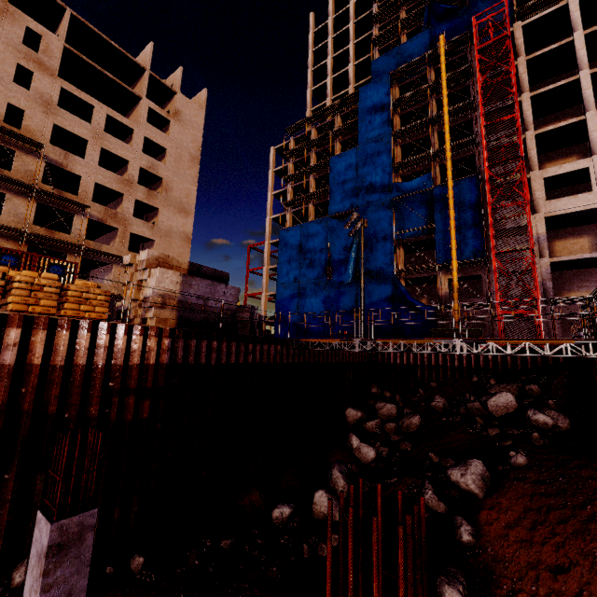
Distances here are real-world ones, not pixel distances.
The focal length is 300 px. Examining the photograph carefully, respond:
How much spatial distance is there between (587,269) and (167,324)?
3408 centimetres

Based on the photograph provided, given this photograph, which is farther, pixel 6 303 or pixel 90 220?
pixel 90 220

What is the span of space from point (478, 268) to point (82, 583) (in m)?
31.6

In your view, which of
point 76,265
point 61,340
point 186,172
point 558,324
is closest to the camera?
point 61,340

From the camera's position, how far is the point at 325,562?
7.75 metres

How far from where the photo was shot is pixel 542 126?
98.6 ft

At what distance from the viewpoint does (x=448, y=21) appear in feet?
118

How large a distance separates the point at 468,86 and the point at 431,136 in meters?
5.97

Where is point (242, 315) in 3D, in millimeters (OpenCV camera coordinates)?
(-2706, 841, 14555)

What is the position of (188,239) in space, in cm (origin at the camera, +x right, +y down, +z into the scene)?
(-1424, -770, 3878)

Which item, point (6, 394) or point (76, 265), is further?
point (76, 265)

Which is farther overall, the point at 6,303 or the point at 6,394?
the point at 6,303

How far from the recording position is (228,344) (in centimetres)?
1273

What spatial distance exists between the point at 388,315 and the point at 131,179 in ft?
105

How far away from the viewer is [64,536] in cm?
432

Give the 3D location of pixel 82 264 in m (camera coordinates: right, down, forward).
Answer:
(-24.35, -3.84, 33.66)

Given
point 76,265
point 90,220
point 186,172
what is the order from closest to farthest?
point 76,265 → point 90,220 → point 186,172

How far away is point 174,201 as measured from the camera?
37.6m

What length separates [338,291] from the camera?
112 ft

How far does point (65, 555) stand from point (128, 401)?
17.7ft

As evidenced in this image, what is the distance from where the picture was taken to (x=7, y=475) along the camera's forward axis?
7.09 metres

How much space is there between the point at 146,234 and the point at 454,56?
41.3m

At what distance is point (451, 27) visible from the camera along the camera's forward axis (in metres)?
35.6
